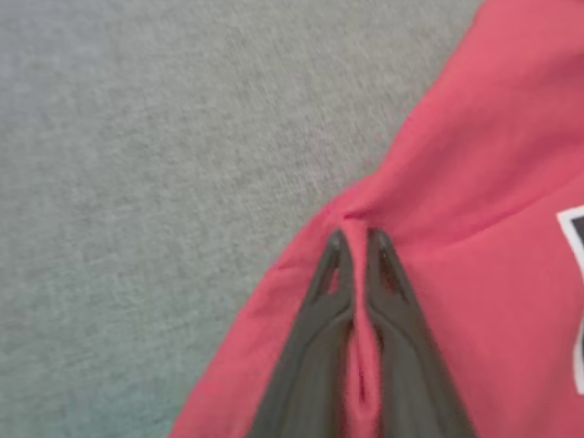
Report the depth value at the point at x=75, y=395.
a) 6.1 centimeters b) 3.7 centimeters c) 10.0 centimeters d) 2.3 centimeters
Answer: c
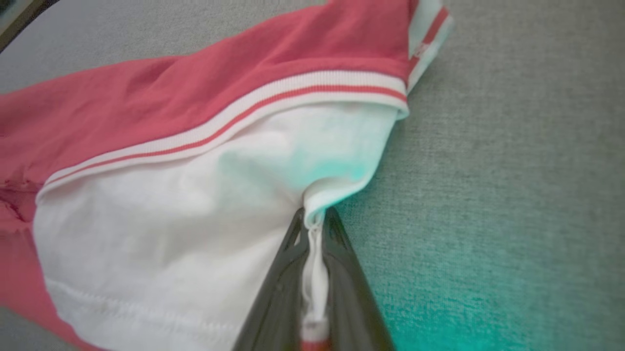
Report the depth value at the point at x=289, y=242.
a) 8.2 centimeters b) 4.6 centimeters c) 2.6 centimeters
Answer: a
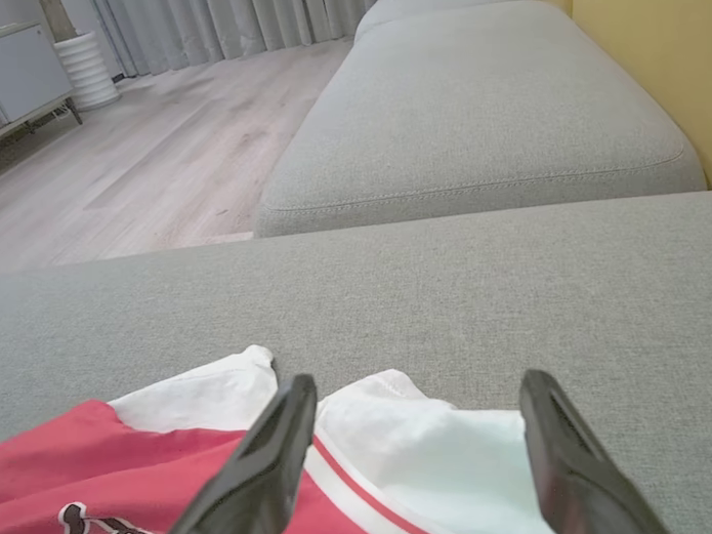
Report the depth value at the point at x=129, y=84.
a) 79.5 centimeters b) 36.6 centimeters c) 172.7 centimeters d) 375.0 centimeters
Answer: d
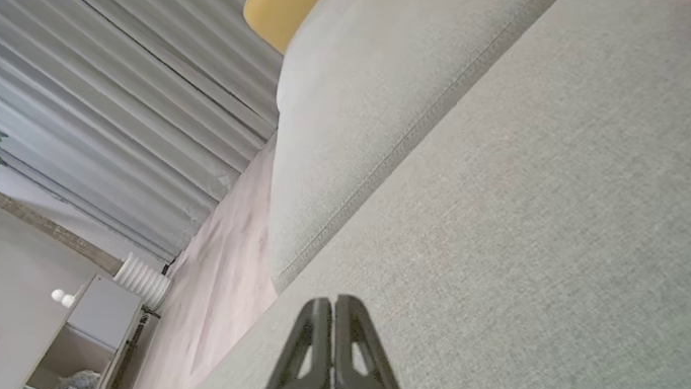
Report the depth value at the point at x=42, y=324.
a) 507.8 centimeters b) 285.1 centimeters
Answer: b
